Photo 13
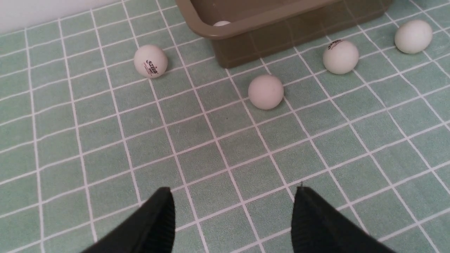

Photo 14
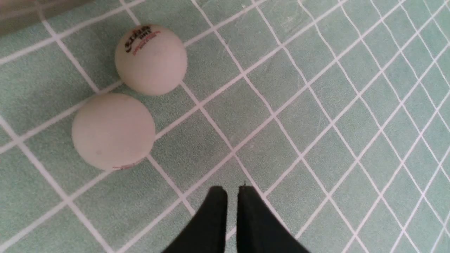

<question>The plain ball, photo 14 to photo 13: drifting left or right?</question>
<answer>right</answer>
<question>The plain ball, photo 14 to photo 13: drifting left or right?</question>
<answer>right</answer>
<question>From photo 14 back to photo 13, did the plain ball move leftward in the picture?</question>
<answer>no</answer>
